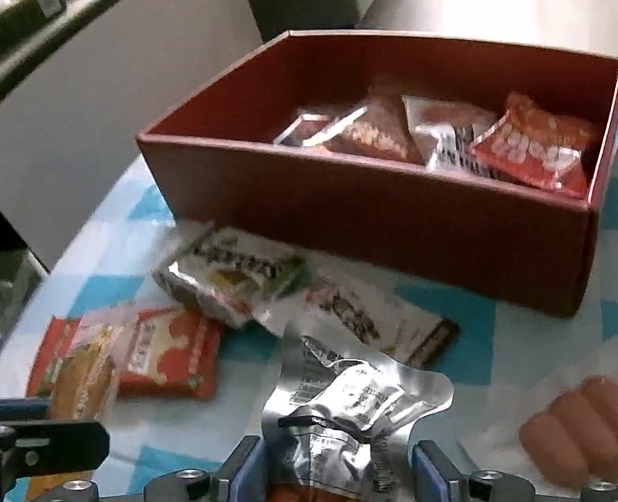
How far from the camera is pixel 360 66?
405 mm

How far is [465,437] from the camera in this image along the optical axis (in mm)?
203

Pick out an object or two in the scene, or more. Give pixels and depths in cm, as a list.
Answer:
- dark red box (379, 211): 25.5 cm
- long white packet (379, 322): 25.0 cm
- green-and-white packet (227, 273): 28.4 cm
- red packet (171, 349): 27.0 cm

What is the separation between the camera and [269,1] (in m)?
0.93

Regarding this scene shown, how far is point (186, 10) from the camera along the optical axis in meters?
0.68

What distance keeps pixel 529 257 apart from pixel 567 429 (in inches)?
3.10

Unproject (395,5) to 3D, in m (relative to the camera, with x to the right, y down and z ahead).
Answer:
(0.226, -0.692, 1.318)

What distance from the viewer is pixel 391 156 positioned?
0.33 m

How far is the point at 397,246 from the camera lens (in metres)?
0.27

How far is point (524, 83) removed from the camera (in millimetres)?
334

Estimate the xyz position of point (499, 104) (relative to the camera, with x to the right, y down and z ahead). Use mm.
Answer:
(137, -112, 355)

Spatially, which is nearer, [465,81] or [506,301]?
[506,301]

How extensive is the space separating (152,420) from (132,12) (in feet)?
1.74

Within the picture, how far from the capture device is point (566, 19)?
1.07 metres

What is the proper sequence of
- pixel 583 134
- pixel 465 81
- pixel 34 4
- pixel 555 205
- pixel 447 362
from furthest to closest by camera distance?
pixel 34 4 > pixel 465 81 > pixel 583 134 > pixel 447 362 > pixel 555 205

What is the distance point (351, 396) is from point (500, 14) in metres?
1.29

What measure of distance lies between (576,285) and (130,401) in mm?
235

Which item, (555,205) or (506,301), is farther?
(506,301)
